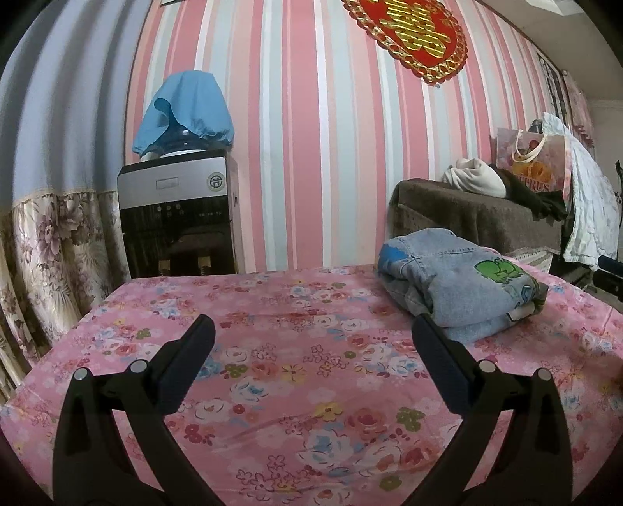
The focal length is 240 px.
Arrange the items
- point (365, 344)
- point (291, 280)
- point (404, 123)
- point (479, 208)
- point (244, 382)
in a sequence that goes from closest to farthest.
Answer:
1. point (244, 382)
2. point (365, 344)
3. point (291, 280)
4. point (479, 208)
5. point (404, 123)

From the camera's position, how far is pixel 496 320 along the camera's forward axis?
0.23 meters

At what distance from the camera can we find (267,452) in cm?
13.2

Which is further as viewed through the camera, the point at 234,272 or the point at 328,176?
the point at 328,176

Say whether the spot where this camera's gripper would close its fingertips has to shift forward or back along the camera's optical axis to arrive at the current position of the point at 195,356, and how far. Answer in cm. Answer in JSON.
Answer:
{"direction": "back", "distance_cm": 4.7}

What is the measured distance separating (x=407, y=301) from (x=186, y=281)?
43.1cm

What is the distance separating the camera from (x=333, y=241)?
1.02 m

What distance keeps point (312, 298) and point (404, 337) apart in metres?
0.17

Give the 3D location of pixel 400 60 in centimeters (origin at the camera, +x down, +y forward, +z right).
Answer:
(-91.7, 83.3, 43.2)

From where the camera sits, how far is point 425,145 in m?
0.97

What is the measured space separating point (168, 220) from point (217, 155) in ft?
0.73

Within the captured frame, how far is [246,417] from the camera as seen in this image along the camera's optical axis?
0.17 m

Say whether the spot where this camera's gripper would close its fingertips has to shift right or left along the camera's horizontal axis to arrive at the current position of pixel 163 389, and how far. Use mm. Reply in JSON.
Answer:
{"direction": "left", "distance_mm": 47}

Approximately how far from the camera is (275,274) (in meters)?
0.51

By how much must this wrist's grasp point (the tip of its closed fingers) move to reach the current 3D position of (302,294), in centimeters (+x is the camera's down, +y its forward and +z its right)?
(4.3, 28.2, -1.6)

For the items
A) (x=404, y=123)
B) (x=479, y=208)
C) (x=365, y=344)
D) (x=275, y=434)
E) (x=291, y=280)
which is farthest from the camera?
(x=404, y=123)

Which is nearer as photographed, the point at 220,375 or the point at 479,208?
the point at 220,375

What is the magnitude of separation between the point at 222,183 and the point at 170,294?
12.32 inches

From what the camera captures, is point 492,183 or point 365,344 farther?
point 492,183

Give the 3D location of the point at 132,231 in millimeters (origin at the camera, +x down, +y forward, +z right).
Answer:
(-54, 552, -518)

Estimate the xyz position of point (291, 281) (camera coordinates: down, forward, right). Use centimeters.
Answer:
(6.2, 46.8, -4.0)

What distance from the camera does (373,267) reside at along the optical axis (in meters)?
0.53

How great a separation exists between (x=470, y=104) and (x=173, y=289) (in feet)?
5.14

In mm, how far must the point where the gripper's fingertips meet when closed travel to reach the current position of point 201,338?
62

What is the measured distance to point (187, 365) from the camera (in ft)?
0.25

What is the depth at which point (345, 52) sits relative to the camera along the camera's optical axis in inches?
31.27

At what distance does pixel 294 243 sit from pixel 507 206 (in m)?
0.83
